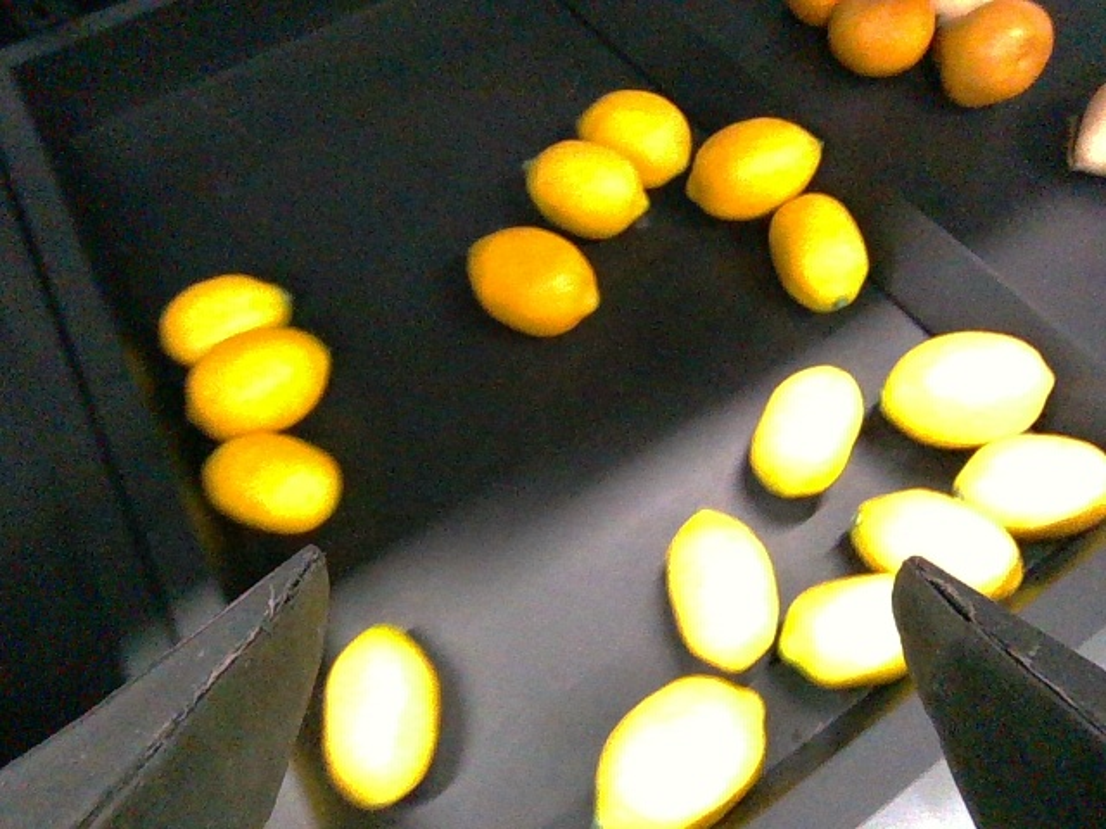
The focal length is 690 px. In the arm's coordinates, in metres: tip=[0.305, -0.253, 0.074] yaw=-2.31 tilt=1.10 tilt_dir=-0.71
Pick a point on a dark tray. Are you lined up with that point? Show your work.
Dark tray: at (512, 475)
Where the gripper would land if lowered straight down: (594, 780)
Offset right in the image ≈ -0.049 m
Offset up in the image ≈ 0.172 m
Image right, in the arm's axes = (cos(yaw), sin(yaw)) = (cos(-2.31), sin(-2.31)) = (-0.674, -0.739)
Image up, in the arm's axes = (-sin(yaw), cos(yaw)) = (0.739, -0.674)
Move = offset right × image right + offset up × image up = -0.049 × (-0.674, -0.739) + 0.172 × (0.739, -0.674) = (0.160, -0.080) m
New position = tip + move = (0.305, -0.253) + (0.160, -0.080) = (0.465, -0.333) m
Length of the move = √(0.160² + (-0.080)²) = 0.179 m
Lined up (within 0.02 m)? 0.179 ≥ 0.02, so no
